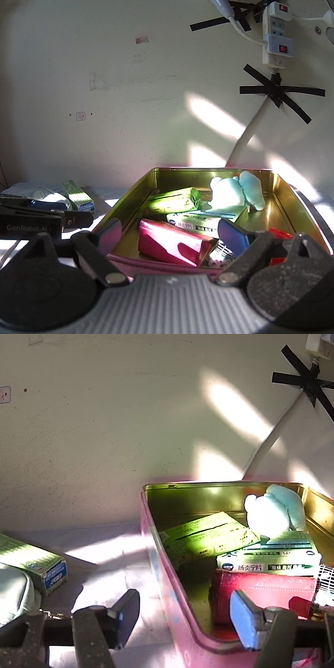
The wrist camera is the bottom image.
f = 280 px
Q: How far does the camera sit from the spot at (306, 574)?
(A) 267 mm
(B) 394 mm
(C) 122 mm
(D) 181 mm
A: (A) 267 mm
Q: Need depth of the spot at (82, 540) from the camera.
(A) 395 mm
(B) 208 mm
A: (A) 395 mm
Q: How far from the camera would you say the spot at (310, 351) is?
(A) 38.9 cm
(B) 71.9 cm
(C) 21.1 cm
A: (A) 38.9 cm
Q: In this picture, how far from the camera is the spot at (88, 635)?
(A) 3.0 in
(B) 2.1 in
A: (A) 3.0 in
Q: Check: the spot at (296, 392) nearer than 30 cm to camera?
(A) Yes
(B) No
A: (B) No
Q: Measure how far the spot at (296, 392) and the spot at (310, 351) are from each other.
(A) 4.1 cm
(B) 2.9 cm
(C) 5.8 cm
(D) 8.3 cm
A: (D) 8.3 cm
